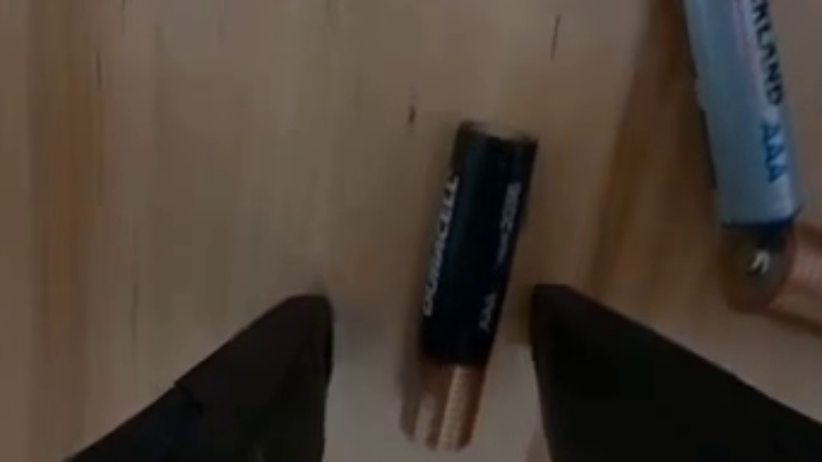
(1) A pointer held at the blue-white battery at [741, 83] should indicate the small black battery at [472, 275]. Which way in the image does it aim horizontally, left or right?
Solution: left
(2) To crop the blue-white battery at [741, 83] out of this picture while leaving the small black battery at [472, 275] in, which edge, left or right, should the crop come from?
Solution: right
